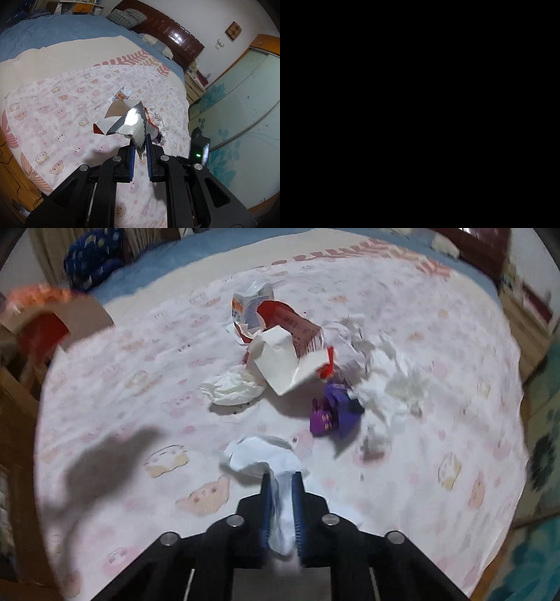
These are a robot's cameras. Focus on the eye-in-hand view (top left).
Please report the distance between the lens and the dark wooden headboard at x=175, y=38.
(A) 1.01m
(B) 1.46m

B

In the actual world, the dark wooden headboard at x=175, y=38 is how far from the spot at x=207, y=110?
(A) 1.30m
(B) 2.52m

A

Is the spot at x=113, y=58 nearer than 1.4m to the camera or not?
(A) No
(B) Yes

B

